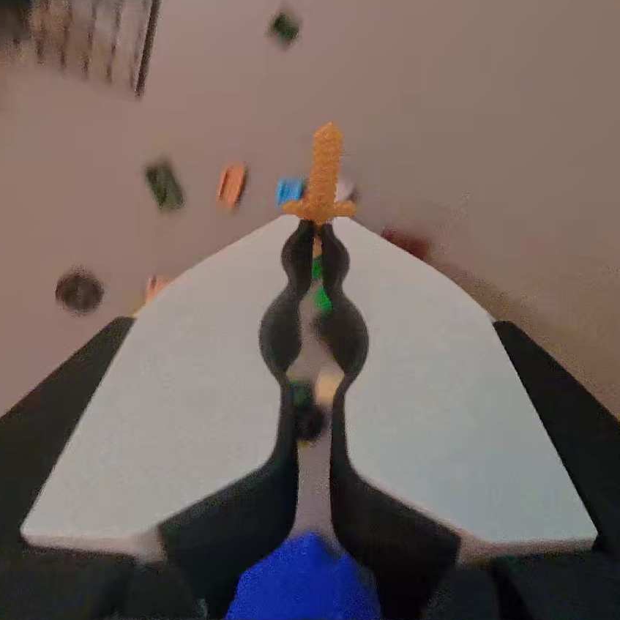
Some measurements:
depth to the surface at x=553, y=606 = 2.4 inches
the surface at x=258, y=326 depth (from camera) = 3.7 inches
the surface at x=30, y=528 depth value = 2.6 inches
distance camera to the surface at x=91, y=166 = 8.3 inches
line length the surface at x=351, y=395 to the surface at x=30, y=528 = 1.6 inches
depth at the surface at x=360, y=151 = 7.8 inches
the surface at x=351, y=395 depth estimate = 3.2 inches
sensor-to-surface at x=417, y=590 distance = 2.9 inches
